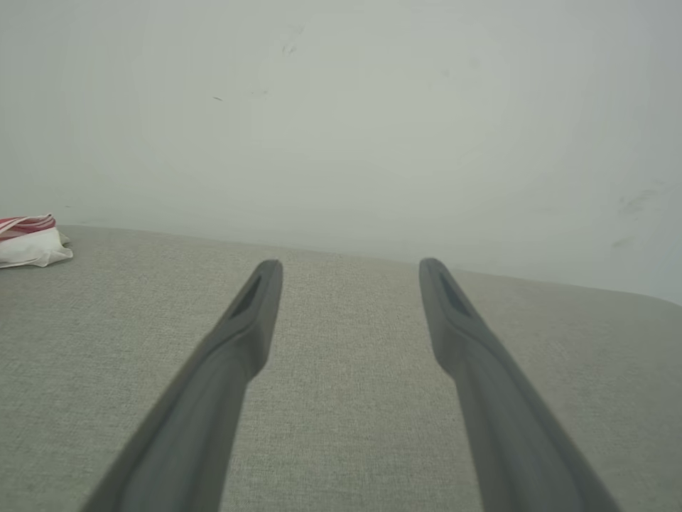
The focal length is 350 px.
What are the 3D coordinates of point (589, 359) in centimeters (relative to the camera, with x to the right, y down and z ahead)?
(26.7, 11.2, 35.7)

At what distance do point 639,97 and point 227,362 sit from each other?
81.6 centimetres

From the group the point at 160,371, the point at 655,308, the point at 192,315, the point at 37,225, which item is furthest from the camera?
the point at 655,308

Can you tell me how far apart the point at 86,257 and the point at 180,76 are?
32.4 centimetres

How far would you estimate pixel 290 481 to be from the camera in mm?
218

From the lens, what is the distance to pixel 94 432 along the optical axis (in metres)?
0.227

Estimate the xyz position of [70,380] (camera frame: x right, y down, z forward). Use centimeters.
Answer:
(-19.3, 8.9, 25.7)

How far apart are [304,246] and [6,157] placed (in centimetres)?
53.2

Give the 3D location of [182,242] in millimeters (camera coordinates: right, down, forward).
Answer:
(-204, -17, 463)

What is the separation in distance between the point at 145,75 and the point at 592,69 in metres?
0.740

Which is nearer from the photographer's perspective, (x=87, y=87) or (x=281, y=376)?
(x=281, y=376)

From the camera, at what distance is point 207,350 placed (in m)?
0.076

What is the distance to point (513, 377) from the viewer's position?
6.4cm

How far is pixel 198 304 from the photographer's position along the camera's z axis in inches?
13.68

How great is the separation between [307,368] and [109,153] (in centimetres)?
54.9

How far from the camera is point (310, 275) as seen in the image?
42.6 cm

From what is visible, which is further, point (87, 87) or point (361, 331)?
point (87, 87)

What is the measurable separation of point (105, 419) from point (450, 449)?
0.235 m

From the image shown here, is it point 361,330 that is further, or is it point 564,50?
point 564,50

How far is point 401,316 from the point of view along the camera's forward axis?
14.76 inches

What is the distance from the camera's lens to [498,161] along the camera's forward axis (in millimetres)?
625

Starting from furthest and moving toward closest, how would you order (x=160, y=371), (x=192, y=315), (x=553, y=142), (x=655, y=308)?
(x=553, y=142) → (x=655, y=308) → (x=192, y=315) → (x=160, y=371)

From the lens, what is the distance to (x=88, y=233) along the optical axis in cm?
45.5
